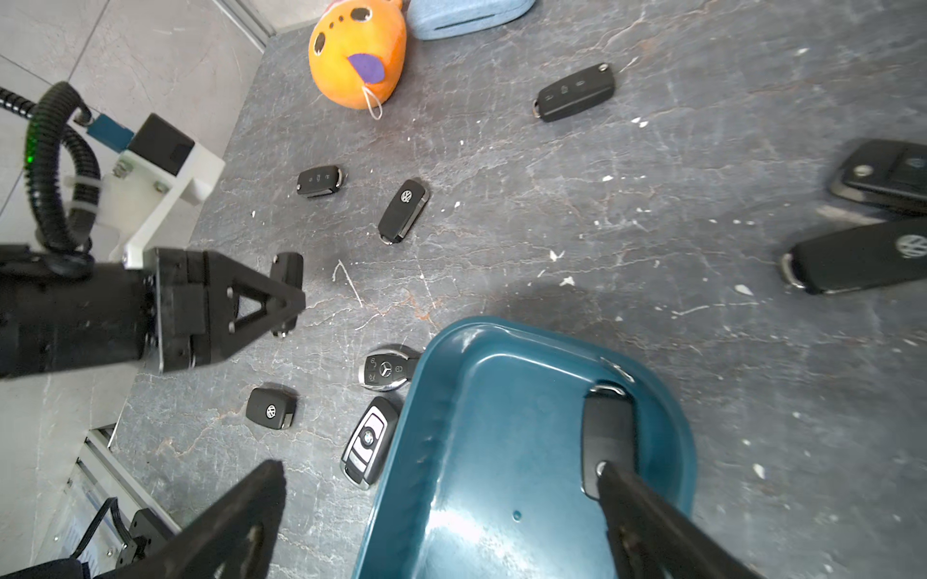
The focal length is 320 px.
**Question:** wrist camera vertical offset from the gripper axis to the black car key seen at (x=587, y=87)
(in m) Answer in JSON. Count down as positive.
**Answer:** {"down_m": -0.109}

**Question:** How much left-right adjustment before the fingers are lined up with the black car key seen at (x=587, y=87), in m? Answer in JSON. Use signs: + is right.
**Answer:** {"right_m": 0.121}

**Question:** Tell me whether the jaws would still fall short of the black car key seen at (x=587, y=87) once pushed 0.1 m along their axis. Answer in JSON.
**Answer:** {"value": true}

